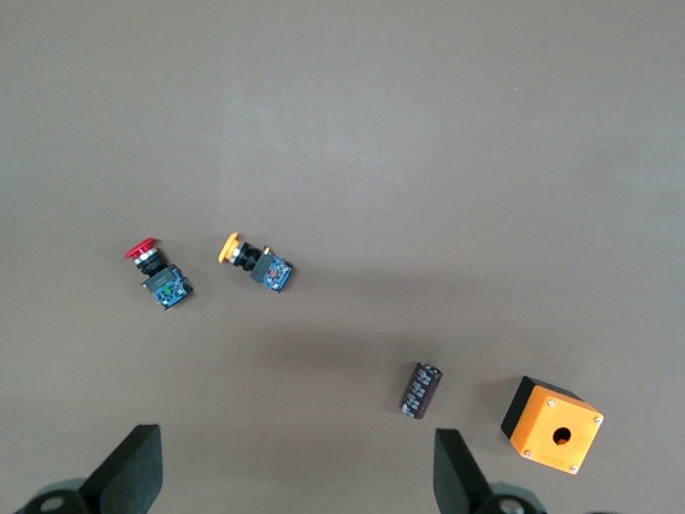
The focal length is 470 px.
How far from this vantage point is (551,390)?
54.4 cm

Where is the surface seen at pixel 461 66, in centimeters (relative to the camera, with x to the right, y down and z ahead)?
(13.2, -21.2, 52.5)

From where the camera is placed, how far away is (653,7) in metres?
0.53

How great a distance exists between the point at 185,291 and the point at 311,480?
0.942 ft

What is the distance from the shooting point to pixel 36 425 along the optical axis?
55.8 centimetres

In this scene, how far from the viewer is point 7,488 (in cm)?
56.7

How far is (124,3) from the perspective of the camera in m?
0.50

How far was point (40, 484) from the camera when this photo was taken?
22.34 inches

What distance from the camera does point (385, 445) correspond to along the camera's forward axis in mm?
579

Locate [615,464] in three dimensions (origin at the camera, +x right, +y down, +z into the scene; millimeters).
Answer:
(352, 267, 594)

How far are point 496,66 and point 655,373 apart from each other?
1.387 ft

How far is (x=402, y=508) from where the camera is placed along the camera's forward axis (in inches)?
23.26

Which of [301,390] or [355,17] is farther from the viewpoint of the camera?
[301,390]

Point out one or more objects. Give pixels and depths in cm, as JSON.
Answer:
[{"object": "red button", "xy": [152, 265], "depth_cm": 51.3}]

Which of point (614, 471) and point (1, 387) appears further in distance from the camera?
point (614, 471)

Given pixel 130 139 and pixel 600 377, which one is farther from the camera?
pixel 600 377

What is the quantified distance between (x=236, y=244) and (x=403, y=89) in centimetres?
25.5

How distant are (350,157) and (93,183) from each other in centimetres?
29.5
